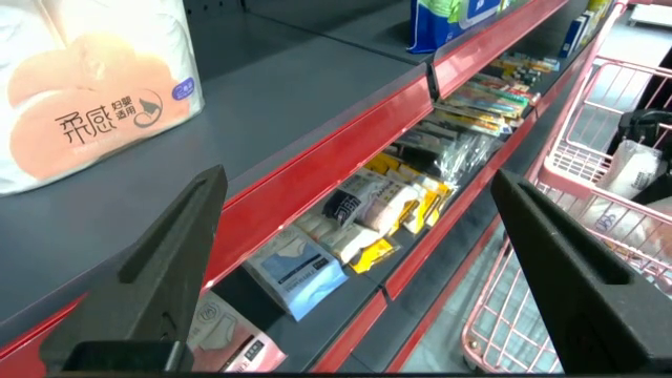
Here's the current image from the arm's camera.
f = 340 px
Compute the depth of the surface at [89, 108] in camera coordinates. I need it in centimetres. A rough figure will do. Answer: 22 centimetres
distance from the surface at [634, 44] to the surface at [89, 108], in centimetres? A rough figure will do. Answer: 330 centimetres
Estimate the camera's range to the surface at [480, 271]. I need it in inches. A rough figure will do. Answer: 46 inches
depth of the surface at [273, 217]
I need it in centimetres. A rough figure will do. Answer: 24 centimetres
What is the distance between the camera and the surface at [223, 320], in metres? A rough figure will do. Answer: 0.54 metres
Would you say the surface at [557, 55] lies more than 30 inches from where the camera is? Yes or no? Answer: yes
